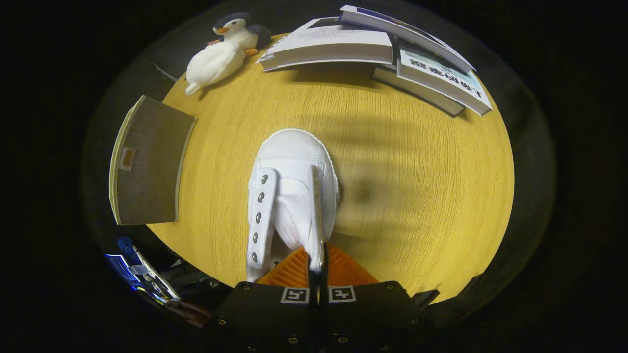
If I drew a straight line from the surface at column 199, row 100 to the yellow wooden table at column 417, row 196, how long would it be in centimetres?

51.9

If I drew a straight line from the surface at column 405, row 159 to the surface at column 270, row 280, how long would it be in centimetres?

21.4

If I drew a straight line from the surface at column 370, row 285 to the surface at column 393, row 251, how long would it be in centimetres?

14.7

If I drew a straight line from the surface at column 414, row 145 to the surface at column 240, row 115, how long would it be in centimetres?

28.7

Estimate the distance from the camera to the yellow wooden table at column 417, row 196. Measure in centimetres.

18.7

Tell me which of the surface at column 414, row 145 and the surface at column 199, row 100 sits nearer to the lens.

surface at column 414, row 145

